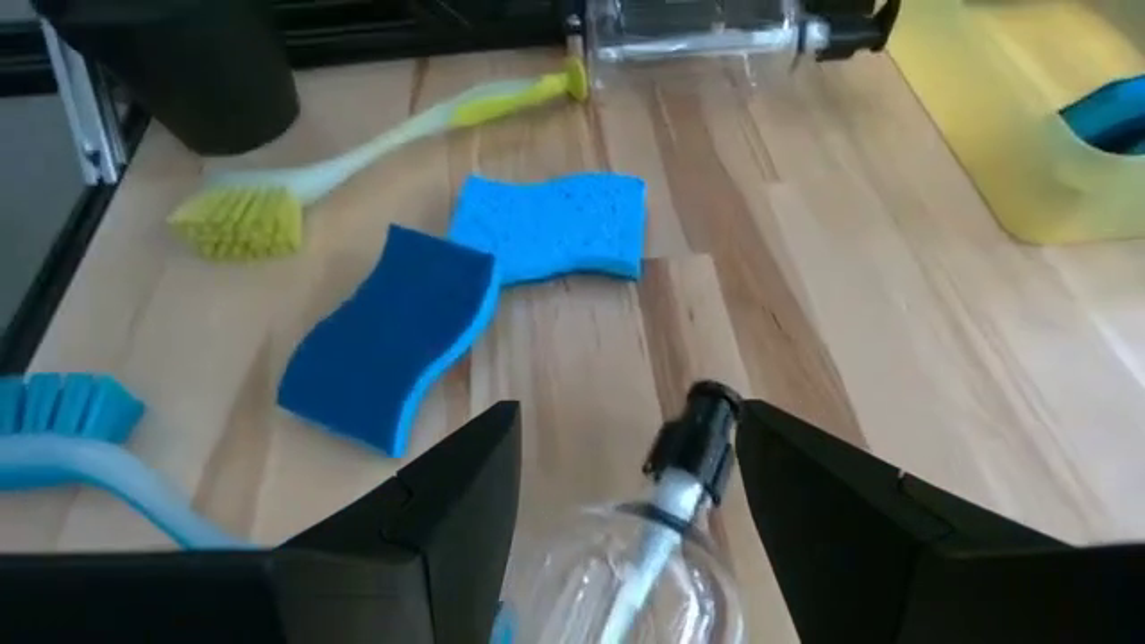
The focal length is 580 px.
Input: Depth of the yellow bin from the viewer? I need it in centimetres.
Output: 30.7 cm
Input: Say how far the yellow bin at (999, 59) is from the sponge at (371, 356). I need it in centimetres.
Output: 35.9 cm
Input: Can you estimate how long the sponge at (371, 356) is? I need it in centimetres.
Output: 10.5 cm
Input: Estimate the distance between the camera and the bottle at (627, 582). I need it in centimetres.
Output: 19.3 cm
